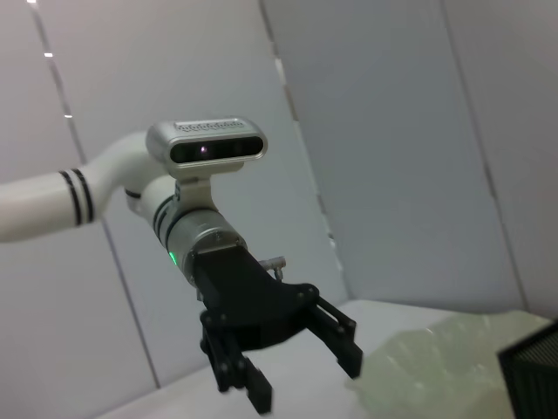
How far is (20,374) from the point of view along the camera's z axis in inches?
32.20

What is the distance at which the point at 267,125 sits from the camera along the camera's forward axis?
3.343 feet

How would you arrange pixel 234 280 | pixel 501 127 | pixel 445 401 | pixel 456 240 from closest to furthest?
pixel 234 280
pixel 445 401
pixel 501 127
pixel 456 240

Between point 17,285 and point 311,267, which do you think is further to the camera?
point 311,267

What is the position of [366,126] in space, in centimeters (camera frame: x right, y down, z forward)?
(13.5, -13.9, 87.0)

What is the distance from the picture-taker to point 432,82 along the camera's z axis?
0.725 metres

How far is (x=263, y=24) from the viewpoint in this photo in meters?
1.024

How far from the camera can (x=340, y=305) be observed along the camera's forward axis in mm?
1065

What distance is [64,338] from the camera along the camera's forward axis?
0.848 meters

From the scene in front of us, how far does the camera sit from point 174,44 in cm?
94.6

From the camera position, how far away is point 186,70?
953mm

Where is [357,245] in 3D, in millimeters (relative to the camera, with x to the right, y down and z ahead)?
(139, 66, 1003)

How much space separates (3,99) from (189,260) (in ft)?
1.889

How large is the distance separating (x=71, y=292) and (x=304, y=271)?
16.81 inches

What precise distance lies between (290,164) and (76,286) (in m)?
0.446

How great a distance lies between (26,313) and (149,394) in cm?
23.7

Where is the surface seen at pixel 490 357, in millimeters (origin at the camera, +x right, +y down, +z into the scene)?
(224, 160, 581)

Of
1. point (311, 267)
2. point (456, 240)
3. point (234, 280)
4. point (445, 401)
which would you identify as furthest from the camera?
point (311, 267)

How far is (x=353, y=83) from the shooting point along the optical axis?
0.864m

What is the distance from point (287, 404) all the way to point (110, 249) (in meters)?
0.407

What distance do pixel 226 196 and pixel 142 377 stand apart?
1.127 feet

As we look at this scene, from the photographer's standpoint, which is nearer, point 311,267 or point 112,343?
point 112,343

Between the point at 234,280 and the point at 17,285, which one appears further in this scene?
the point at 17,285
